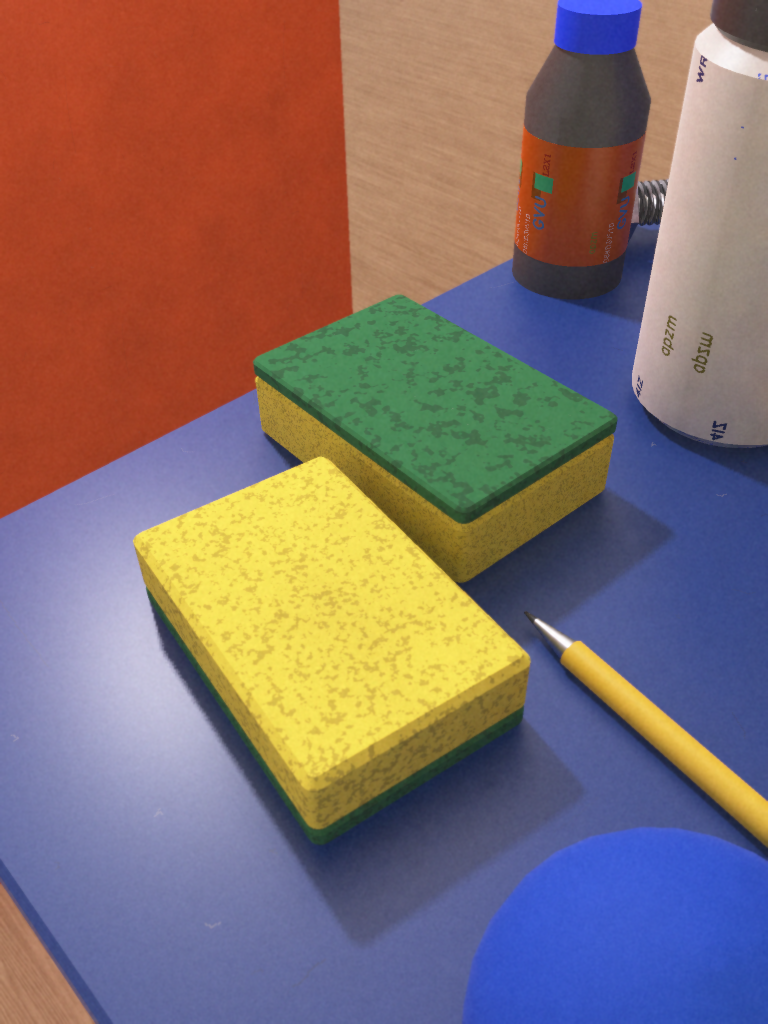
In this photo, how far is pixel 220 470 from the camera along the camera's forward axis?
1.032 ft

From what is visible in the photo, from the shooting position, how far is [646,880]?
14.1cm

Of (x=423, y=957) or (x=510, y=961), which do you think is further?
(x=423, y=957)

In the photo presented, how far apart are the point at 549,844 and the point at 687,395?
0.159 m

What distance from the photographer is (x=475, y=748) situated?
9.06 inches

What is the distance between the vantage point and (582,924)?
13.8cm

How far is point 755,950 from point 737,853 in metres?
0.021

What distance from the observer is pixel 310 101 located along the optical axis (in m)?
0.746

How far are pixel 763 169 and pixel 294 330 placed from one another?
2.082 ft

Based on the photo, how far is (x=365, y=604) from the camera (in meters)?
0.235

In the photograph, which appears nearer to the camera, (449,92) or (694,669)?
(694,669)

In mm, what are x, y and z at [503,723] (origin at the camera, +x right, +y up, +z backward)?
(29, -52, -232)

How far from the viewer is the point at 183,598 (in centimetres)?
23.7

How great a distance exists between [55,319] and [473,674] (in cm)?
56.0

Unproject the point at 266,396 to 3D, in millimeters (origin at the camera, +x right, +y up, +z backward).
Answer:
(-39, 38, -313)

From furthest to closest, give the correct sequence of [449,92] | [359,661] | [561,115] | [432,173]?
1. [449,92]
2. [432,173]
3. [561,115]
4. [359,661]

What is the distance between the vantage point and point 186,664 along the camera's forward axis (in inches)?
9.99
